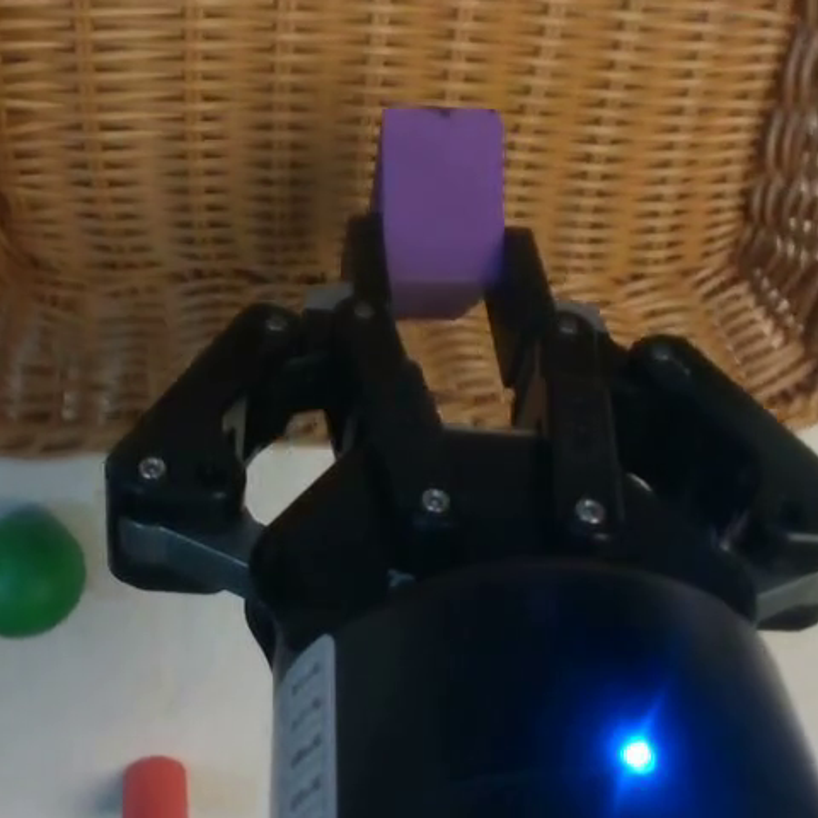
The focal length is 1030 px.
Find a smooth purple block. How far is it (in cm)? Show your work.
Pixel: (437, 208)
Opposite edges: (439, 109), (439, 317)
Apparent size = 317 − 109 = 208 px
Real size ≈ 4.3 cm
Depth = focal length × real size / apparent size = 1030 × 4.3 / 208 = 21.3 cm
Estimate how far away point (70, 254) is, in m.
0.316
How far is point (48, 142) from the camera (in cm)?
29.6
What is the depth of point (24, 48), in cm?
28.2
